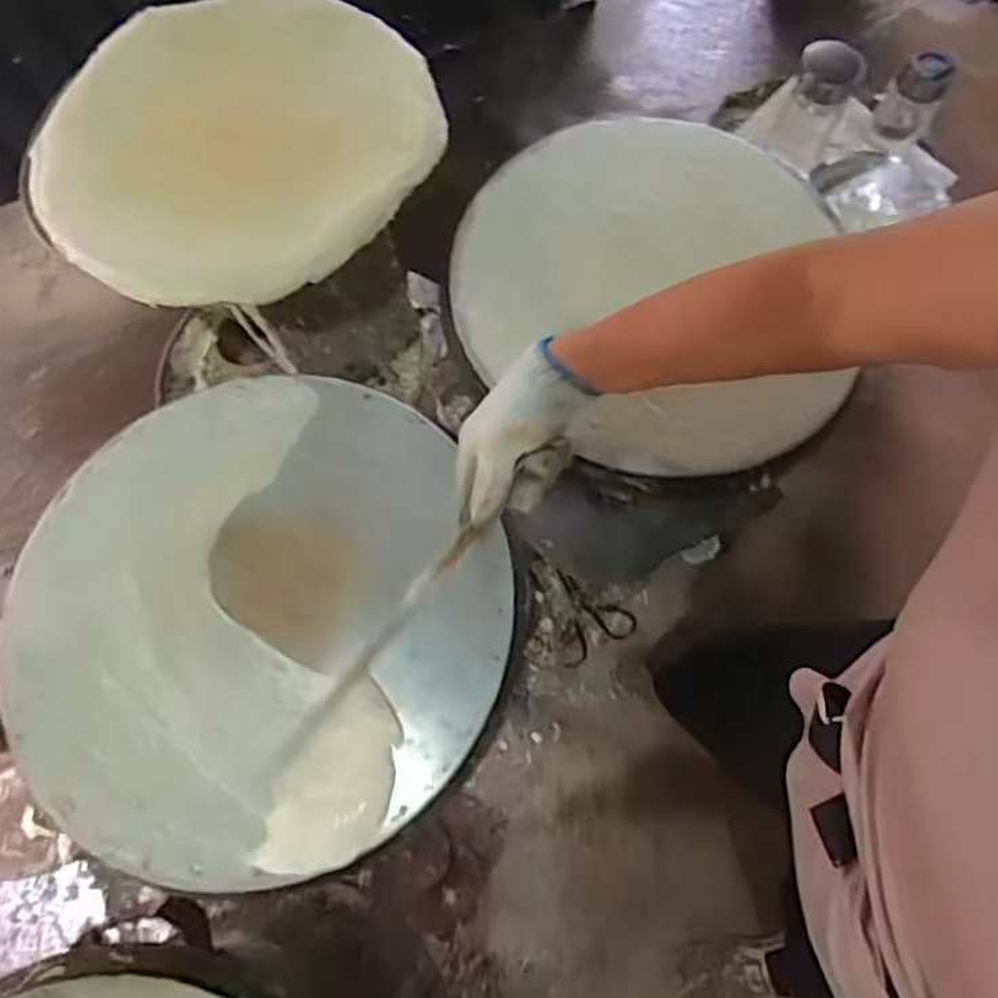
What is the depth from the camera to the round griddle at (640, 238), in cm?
73.4
